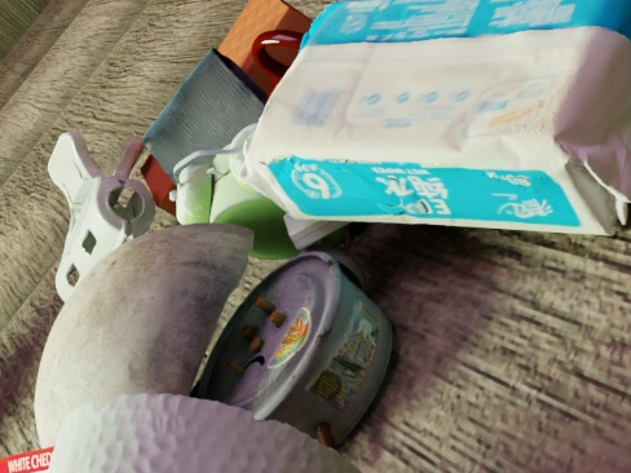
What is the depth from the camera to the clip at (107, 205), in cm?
88.8
